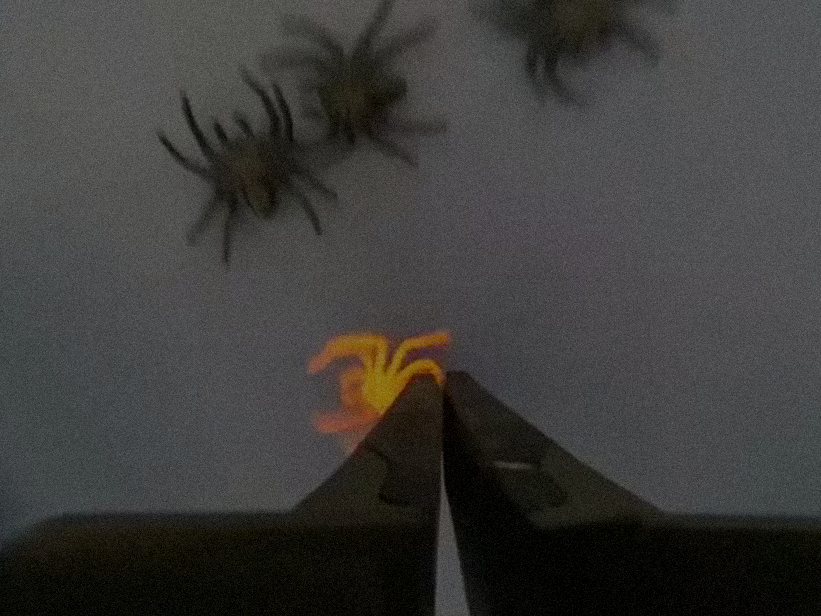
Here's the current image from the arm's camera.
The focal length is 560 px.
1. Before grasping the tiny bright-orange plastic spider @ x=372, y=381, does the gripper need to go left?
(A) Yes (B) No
A
